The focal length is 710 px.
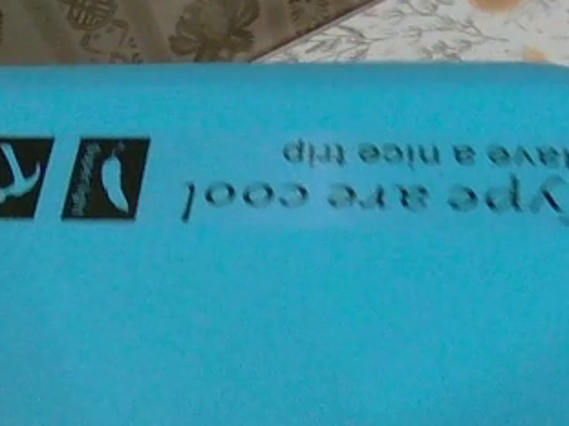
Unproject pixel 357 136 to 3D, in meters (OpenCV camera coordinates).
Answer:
(0.020, -0.020, 0.191)

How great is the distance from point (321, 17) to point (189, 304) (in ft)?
1.35

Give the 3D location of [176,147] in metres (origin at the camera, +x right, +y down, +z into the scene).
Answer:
(-0.029, -0.017, 0.197)

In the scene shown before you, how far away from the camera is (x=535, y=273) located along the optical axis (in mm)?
164

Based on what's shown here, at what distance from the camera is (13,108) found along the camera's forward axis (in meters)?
0.21

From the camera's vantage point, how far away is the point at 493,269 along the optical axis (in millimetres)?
166

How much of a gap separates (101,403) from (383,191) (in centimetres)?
8.5

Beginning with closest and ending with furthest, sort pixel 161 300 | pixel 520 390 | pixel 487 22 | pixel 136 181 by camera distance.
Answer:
pixel 520 390
pixel 161 300
pixel 136 181
pixel 487 22

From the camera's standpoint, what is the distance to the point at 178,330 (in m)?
0.17

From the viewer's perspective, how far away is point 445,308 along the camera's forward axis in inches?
6.39

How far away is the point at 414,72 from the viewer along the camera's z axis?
203mm

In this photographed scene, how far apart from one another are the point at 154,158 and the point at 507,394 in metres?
0.11

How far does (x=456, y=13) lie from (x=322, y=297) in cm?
39.2

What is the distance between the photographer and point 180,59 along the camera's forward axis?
511 mm

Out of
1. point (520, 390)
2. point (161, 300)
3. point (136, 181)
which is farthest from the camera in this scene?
point (136, 181)

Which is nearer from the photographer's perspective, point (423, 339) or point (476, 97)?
point (423, 339)

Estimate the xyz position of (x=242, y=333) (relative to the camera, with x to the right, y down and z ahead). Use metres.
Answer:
(-0.010, 0.028, 0.165)

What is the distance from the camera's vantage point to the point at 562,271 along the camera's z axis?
164 millimetres

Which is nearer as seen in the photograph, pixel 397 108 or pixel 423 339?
pixel 423 339

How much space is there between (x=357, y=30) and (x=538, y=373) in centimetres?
39.8

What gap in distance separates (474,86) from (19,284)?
0.427ft

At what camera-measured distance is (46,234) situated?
0.615 feet
